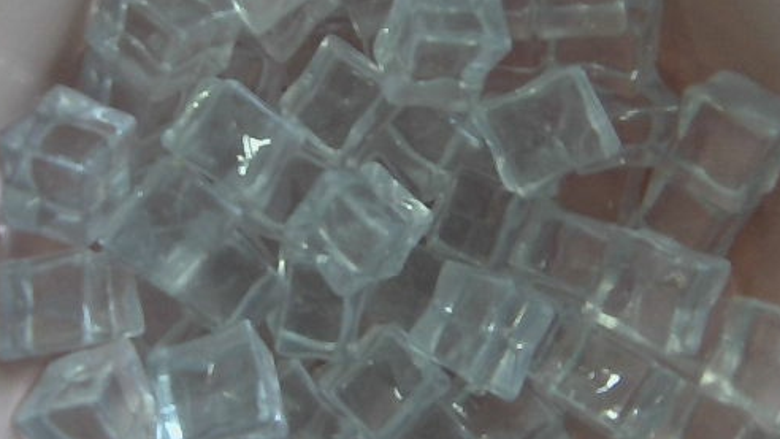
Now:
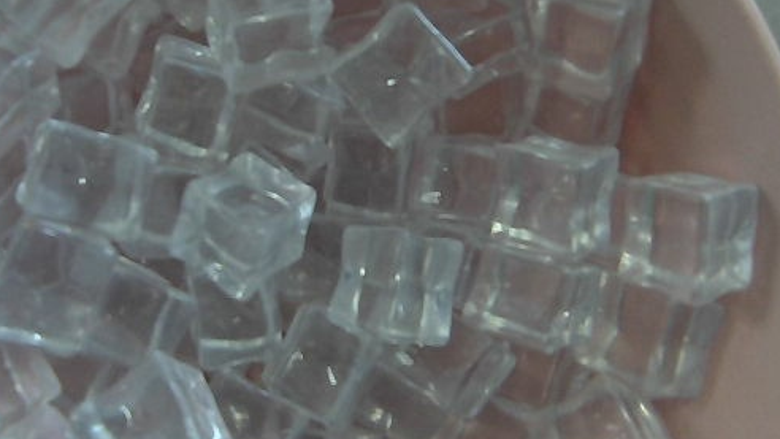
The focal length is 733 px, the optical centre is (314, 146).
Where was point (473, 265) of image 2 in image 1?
[555, 336]
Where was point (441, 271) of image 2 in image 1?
[525, 332]
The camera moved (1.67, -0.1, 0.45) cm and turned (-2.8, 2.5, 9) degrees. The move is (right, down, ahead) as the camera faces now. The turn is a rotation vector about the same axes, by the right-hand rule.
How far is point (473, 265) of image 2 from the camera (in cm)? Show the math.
Match in image 1: (555, 336)
Lens distortion: small
Without the rotation = (555, 336) rotated by (2.8, -2.5, -9) degrees = (541, 260)
Shift in x = 541 - 473 = 68 px
Pixels from centre = 541 - 314 = 227 px
Depth = (focal length × move right - pixels from centre × move ahead) / shift = (733 × 1.67 - 227 × 0.45) / 68 = (1224.11 - 102.15) / 68 = 1121.96 / 68 = 16.5 cm
